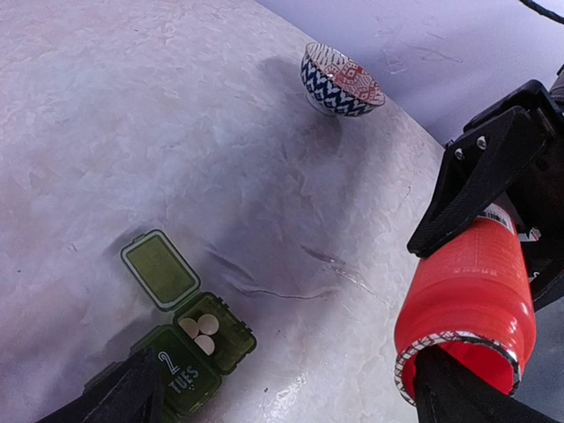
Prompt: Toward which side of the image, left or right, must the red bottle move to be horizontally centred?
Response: Left

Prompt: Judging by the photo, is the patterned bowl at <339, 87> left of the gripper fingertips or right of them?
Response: Right

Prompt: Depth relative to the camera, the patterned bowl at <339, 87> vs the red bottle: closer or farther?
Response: Farther

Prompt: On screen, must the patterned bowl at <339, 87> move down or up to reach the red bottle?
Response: Down

